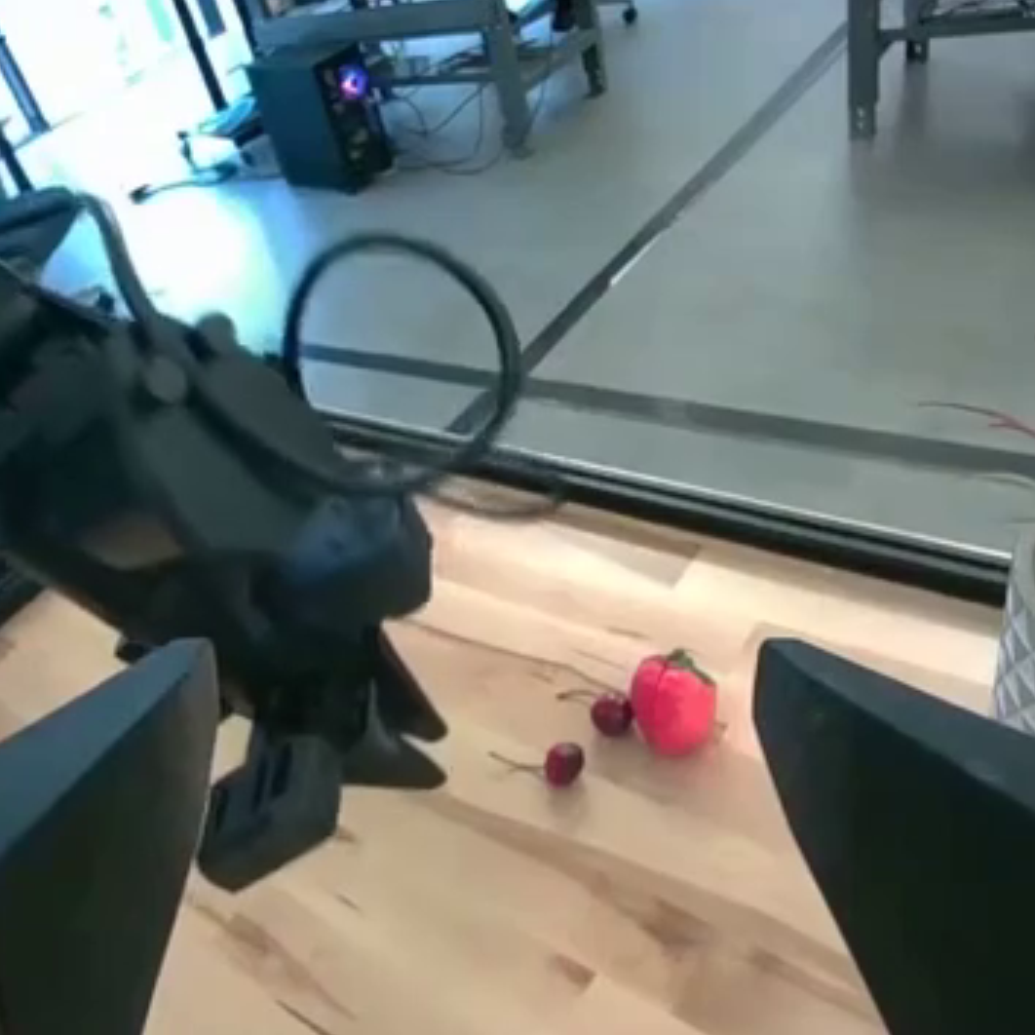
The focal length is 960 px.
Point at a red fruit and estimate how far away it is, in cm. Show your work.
Position in the image: (670, 691)
Edges: (638, 668), (706, 737)
Size in the image = sqrt((706 - 638)^2 + (737 - 668)^2) = 97 px
True size: about 4.7 cm
Distance from the camera = focal length * true size / size in the image = 960 * 4.7 / 97 = 46.5 cm
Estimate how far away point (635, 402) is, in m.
2.305
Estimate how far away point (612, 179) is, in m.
3.311
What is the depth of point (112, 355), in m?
0.259
